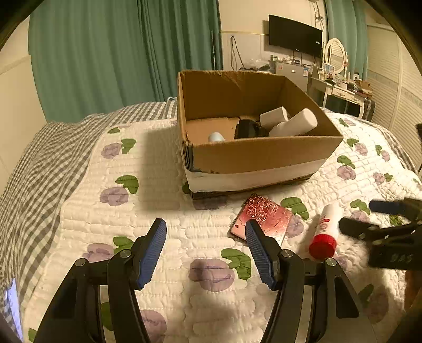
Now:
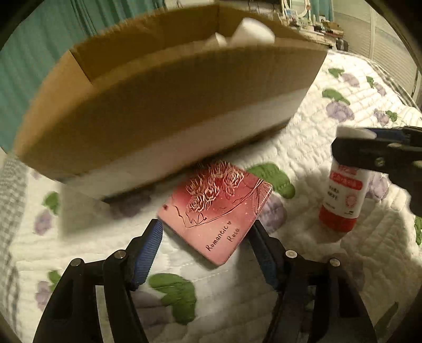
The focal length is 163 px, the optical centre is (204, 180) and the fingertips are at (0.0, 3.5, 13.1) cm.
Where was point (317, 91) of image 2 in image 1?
[334, 157]
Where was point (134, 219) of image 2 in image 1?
[214, 212]
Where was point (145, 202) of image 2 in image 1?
[222, 203]
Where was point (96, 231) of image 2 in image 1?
[182, 214]
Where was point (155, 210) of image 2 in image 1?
[230, 210]
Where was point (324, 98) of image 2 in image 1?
[337, 162]
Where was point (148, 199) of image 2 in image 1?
[225, 202]
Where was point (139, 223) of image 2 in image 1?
[218, 215]
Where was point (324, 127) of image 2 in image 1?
[333, 182]
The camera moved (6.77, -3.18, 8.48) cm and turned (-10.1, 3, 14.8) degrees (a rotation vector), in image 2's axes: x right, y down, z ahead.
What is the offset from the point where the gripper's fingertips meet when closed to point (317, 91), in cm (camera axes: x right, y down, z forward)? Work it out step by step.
In image 1: (334, 157)
Lens distortion: too large to triangulate
Estimated depth ~ 16.0 cm
Right of the camera ~ 15.7 cm
Down from the camera ~ -12.3 cm
From the fingertips = (right, down, depth) - fingertips = (15.7, -12.3, 16.0) - (0.0, 3.5, 13.1) = (15.7, -15.8, 2.9) cm
Between the fingers? no
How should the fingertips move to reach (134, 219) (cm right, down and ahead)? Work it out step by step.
In image 1: (214, 212)
Lens distortion: too large to triangulate
Estimated depth ~ 12.7 cm
Right of the camera ~ -6.0 cm
Down from the camera ~ 3.3 cm
From the fingertips = (right, down, depth) - fingertips = (-6.0, 3.3, 12.7) - (0.0, 3.5, 13.1) = (-6.0, -0.2, -0.4) cm
Between the fingers? no
